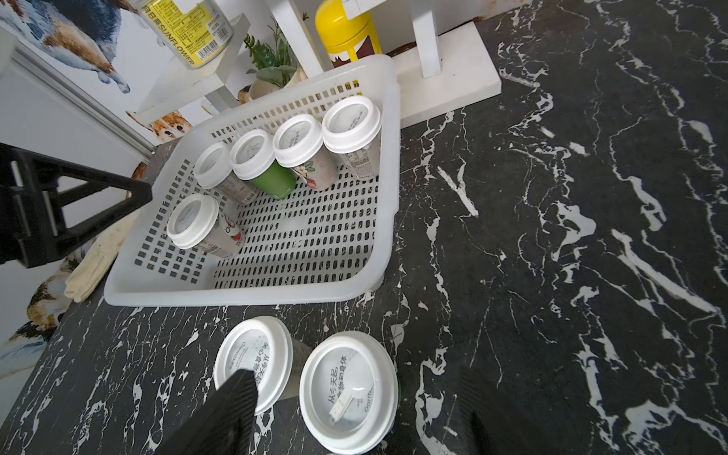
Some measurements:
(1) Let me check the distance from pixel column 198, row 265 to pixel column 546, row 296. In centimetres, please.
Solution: Looks like 42.9 centimetres.
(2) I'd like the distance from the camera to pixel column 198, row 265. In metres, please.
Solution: Around 0.384 metres.
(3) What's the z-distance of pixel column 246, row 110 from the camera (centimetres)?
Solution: It's roughly 38.3 centimetres from the lens.
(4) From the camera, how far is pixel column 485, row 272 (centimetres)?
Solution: Roughly 25.7 centimetres from the viewpoint.
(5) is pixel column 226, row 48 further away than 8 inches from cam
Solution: Yes.
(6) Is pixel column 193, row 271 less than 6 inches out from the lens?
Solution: No.
